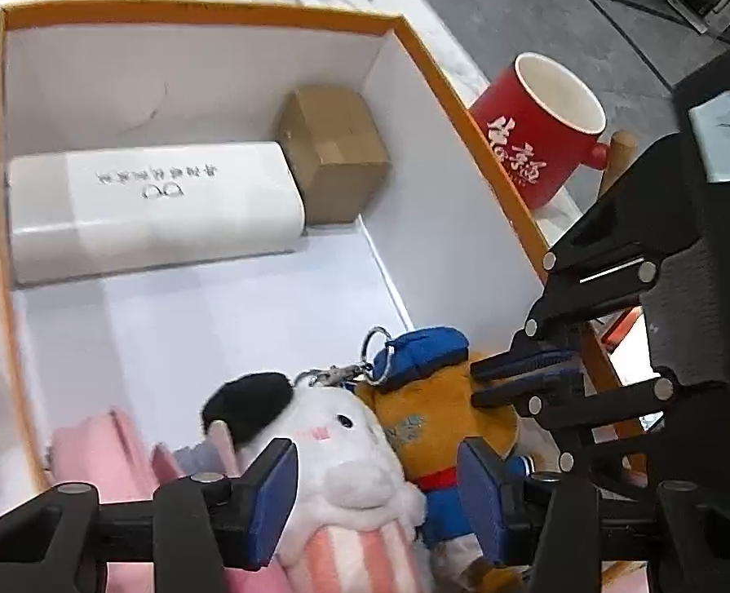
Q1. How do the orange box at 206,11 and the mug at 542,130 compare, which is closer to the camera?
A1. The orange box.

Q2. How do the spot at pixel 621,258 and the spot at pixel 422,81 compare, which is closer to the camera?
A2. The spot at pixel 621,258.

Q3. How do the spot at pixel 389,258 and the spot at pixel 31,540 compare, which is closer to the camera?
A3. The spot at pixel 31,540.

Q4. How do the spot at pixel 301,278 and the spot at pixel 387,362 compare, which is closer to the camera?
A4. The spot at pixel 387,362.

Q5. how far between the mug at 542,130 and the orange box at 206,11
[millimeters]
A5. 227 millimetres.

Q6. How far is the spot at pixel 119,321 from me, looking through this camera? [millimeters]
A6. 276 millimetres.

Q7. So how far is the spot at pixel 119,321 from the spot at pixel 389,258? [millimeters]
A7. 157 millimetres.

